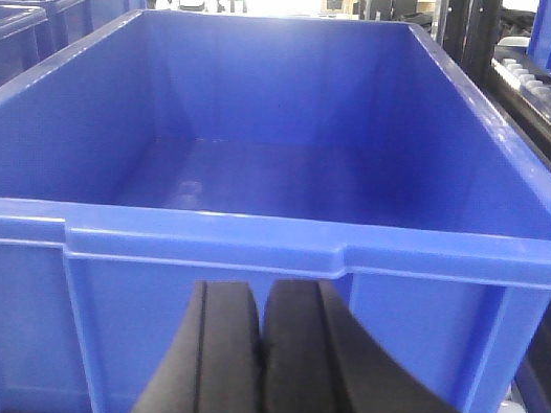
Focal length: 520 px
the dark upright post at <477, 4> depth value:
93.7 centimetres
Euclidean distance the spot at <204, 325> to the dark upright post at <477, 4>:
100.2 centimetres
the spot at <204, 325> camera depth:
9.4 centimetres
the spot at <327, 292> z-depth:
10.6 centimetres
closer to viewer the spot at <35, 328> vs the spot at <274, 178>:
the spot at <35, 328>
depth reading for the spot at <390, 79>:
65.8 centimetres
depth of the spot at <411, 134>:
55.8 centimetres
